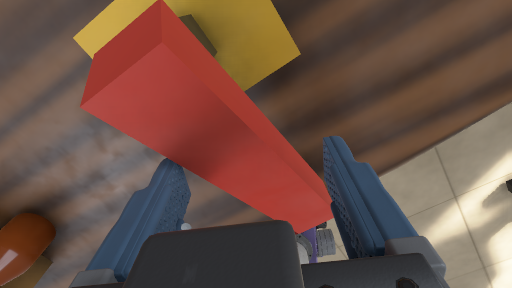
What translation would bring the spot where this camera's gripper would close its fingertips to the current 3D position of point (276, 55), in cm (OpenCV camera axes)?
(1.7, -7.9, 4.1)

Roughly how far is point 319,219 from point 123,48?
0.703 feet

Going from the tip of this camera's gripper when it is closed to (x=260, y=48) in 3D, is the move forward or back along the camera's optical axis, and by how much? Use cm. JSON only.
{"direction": "forward", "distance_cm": 3.9}

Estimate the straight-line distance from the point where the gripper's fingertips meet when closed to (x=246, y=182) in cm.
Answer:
2.3

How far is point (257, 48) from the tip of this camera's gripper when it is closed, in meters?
0.092

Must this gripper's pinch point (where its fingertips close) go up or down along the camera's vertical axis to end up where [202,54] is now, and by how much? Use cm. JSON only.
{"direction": "up", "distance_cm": 5.7}

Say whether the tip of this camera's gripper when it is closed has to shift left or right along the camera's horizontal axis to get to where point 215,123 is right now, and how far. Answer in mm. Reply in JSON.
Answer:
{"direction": "left", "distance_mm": 18}

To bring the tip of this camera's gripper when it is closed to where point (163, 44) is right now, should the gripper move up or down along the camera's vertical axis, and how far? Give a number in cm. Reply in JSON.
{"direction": "up", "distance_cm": 4.9}

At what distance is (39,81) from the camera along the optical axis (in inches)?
10.16

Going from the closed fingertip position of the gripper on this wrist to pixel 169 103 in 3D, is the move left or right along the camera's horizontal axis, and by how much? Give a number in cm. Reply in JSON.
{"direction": "left", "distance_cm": 3.5}

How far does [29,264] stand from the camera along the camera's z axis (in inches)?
12.12

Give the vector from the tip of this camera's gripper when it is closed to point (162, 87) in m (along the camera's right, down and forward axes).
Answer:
(-0.036, -0.036, -0.048)

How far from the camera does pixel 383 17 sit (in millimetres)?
232

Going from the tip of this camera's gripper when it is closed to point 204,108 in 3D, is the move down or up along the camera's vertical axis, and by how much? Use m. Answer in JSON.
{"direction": "up", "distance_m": 0.030}

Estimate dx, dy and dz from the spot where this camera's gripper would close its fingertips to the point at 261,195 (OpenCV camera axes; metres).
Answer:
(0.006, 0.024, 0.037)

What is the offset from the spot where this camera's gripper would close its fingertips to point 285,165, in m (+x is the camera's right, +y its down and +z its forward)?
(0.021, 0.000, 0.015)

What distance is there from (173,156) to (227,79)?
51mm

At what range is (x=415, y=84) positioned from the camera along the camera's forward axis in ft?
0.853

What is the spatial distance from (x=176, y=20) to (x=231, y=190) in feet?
0.348

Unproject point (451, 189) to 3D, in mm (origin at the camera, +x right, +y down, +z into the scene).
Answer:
(899, 209, 1243)
